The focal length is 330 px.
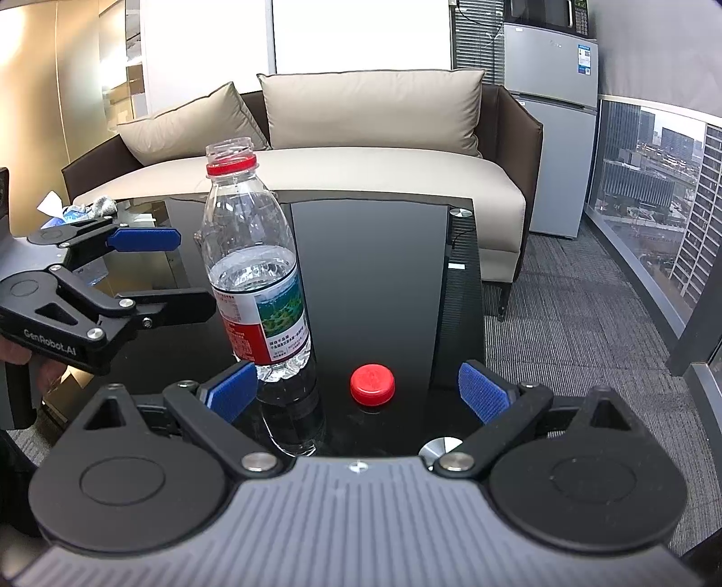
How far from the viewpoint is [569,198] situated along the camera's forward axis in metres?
1.404

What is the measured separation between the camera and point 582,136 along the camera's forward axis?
1.218 meters

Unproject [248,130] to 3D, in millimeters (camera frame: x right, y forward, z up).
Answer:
(-528, 1420, 734)

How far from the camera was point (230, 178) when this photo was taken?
18.2cm

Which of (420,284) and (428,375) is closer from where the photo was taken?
(428,375)

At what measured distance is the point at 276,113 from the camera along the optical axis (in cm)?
137.4

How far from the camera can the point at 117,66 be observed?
239.0 cm

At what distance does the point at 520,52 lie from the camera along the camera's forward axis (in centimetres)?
111.8

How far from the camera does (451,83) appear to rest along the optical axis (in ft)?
3.738

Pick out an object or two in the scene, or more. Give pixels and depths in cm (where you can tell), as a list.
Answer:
- black glass table (375,271)
- beige sofa (361,149): 117.5 cm

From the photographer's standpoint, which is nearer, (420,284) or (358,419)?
(358,419)

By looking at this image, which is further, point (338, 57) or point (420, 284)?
point (338, 57)

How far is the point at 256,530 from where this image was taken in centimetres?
4.1

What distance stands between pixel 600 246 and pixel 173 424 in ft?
6.381

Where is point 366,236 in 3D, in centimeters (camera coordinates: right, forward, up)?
(1.0, 49.1, 7.0)

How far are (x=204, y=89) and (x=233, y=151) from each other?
206.9 centimetres

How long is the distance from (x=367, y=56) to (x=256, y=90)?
1.955 ft

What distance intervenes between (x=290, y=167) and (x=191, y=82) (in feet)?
4.577
